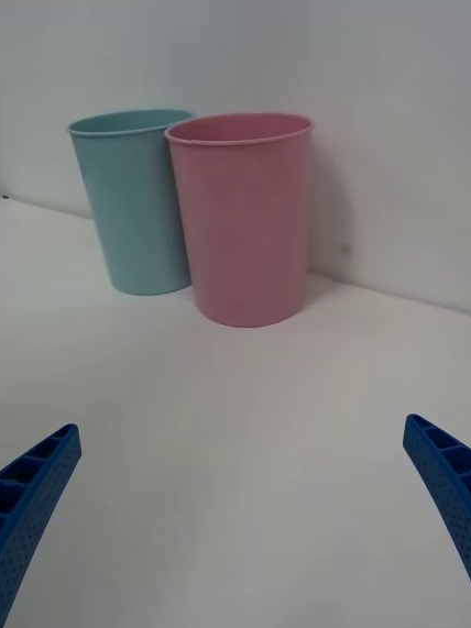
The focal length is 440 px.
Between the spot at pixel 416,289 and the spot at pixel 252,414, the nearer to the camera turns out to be the spot at pixel 252,414.
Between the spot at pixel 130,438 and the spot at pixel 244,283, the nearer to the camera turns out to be the spot at pixel 130,438.
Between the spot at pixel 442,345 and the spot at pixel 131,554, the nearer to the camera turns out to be the spot at pixel 131,554.
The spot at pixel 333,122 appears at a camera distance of 51.4 centimeters.
